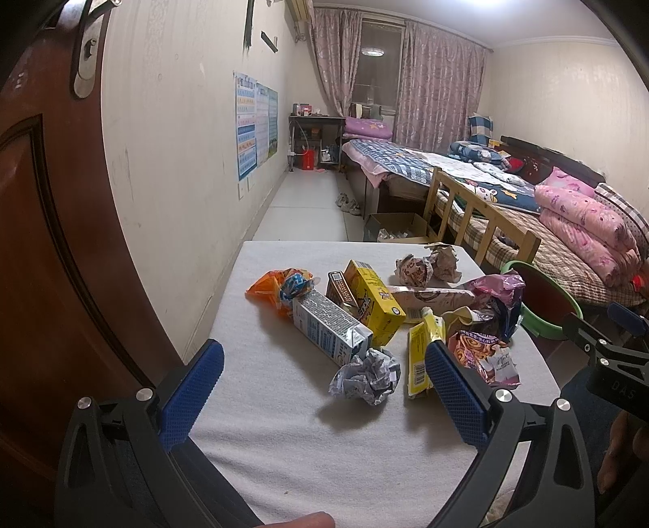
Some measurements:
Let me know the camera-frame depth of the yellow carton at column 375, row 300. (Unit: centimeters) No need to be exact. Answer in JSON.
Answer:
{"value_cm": 31}
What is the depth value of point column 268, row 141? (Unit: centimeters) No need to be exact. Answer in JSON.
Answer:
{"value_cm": 173}
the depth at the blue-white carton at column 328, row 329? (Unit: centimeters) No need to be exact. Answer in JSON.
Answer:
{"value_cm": 29}
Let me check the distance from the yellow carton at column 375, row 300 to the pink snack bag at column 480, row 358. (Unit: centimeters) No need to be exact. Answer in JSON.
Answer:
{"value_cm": 16}
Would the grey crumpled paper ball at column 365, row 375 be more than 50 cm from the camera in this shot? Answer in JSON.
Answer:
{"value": false}
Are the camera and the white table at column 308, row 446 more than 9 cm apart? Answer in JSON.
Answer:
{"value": true}
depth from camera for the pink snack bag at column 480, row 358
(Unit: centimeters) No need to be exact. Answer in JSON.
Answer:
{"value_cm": 25}
